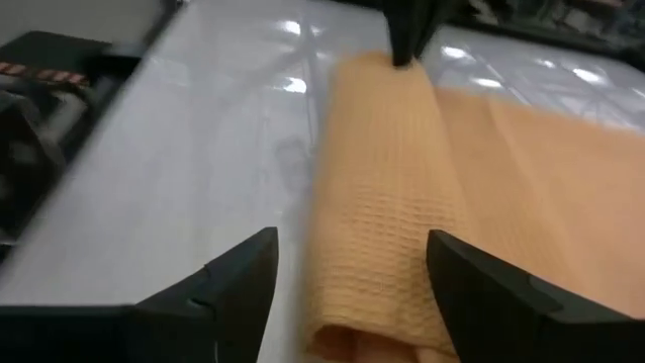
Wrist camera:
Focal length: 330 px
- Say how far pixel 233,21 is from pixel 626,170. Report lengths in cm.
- Approximately 38.7 cm.
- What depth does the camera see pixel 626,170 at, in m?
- About 0.272 m.
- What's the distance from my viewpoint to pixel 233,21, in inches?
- That's 13.3 in.
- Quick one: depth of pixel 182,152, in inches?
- 7.0 in.
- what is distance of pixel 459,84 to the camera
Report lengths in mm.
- It's 340 mm away.
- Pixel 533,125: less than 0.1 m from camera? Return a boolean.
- False
